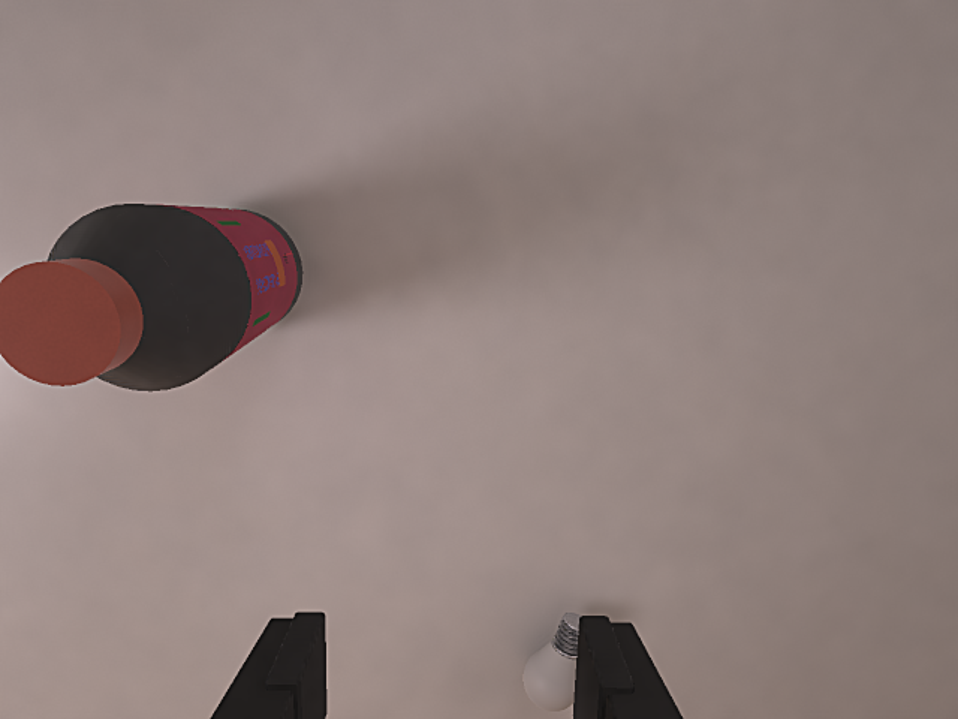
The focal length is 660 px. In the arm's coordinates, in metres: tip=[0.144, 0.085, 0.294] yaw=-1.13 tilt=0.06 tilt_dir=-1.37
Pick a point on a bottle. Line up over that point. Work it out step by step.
Bottle: at (147, 295)
Where the gripper would land: (433, 372)
Error right in the image ≈ -0.080 m
Error up in the image ≈ 0.053 m
Image right, in the arm's axes = (cos(yaw), sin(yaw)) = (cos(-1.13), sin(-1.13)) = (0.427, -0.904)
Image up, in the arm's axes = (-sin(yaw), cos(yaw)) = (0.904, 0.427)
Move = error right × image right + error up × image up = -0.080 × (0.427, -0.904) + 0.053 × (0.904, 0.427) = (0.014, 0.095) m
New position = tip + move = (0.144, 0.085) + (0.014, 0.095) = (0.158, 0.180) m
Length of the move = √(0.014² + 0.095²) = 0.096 m
Lined up before moving (within 0.02 m)? 0.096 ≥ 0.02, so no
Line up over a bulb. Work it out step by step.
Bulb: at (554, 668)
Where the gripper would land: (433, 372)
Error right in the image ≈ 0.065 m
Error up in the image ≈ -0.152 m
Image right, in the arm's axes = (cos(yaw), sin(yaw)) = (cos(-1.13), sin(-1.13)) = (0.427, -0.904)
Image up, in the arm's axes = (-sin(yaw), cos(yaw)) = (0.904, 0.427)
Move = error right × image right + error up × image up = 0.065 × (0.427, -0.904) + (-0.152) × (0.904, 0.427) = (-0.110, -0.124) m
New position = tip + move = (0.144, 0.085) + (-0.110, -0.124) = (0.034, -0.039) m
Length of the move = √((-0.110)² + (-0.124)²) = 0.166 m
Lined up before moving (within 0.02 m)? 0.166 ≥ 0.02, so no
